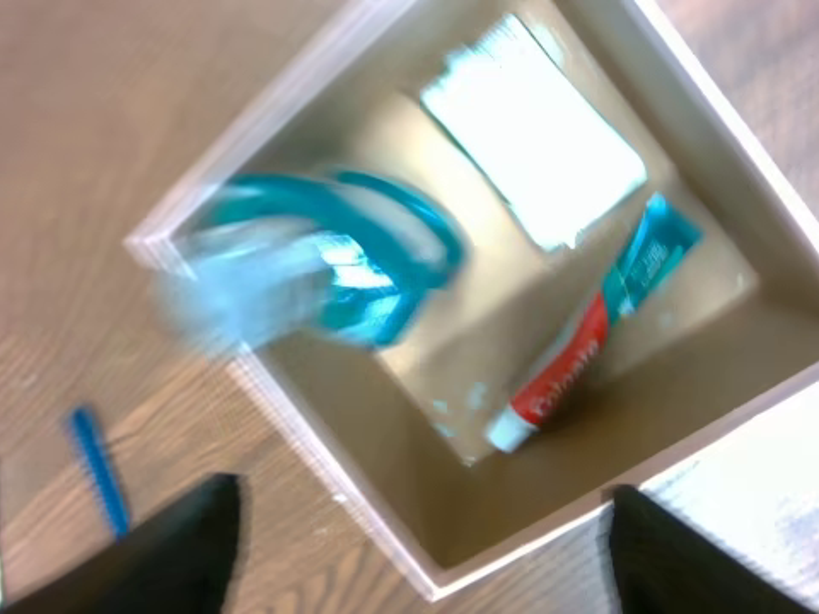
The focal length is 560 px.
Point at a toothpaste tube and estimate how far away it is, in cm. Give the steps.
Pixel: (664, 239)
Edge pixels: (488, 438), (679, 214)
Apparent size = √((679 - 488)² + (438 - 214)²) = 294 px
Actual size ≈ 15.1 cm
Distance from the camera = focal length × actual size / apparent size = 560 × 15.1 / 294 = 28.8 cm
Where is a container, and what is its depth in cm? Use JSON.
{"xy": [763, 323], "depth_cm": 23.4}
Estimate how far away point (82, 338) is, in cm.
36.0
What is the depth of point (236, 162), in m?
0.204
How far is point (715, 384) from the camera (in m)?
0.218
